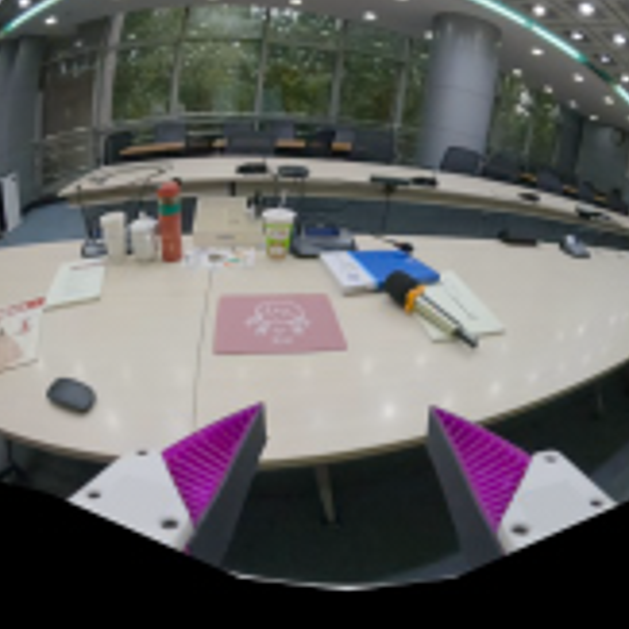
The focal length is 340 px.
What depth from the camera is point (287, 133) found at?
171.11 inches

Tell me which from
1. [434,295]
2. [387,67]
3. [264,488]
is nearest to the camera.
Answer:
[434,295]

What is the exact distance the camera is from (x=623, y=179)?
535.4cm

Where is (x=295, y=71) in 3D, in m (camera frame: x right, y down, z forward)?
(-0.420, -3.938, 4.481)

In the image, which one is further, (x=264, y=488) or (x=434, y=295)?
(x=264, y=488)

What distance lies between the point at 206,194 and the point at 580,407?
102.82 inches

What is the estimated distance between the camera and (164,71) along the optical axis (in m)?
3.85

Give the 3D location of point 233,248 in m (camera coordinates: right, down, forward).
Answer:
(-0.253, -0.198, 1.009)

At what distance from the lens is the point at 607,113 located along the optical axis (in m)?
4.52

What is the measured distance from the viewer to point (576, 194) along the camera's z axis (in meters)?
4.08

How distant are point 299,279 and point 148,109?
206.21 inches

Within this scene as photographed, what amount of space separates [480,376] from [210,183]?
1.85 meters

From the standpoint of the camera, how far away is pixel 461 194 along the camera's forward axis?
220.8cm

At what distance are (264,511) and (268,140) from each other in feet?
9.51

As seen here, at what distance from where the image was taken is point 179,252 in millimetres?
913

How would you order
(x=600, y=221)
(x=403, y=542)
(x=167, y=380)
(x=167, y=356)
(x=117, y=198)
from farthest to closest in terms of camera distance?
(x=600, y=221) → (x=117, y=198) → (x=403, y=542) → (x=167, y=356) → (x=167, y=380)

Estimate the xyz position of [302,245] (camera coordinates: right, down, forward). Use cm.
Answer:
(-3.6, -20.6, 99.5)

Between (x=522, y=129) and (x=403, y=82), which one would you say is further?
(x=522, y=129)

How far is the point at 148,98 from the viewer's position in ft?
13.25

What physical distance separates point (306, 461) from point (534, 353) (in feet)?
1.88

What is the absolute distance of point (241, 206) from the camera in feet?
3.48

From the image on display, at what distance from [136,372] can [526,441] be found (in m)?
1.63

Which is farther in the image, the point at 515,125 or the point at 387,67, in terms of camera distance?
the point at 515,125
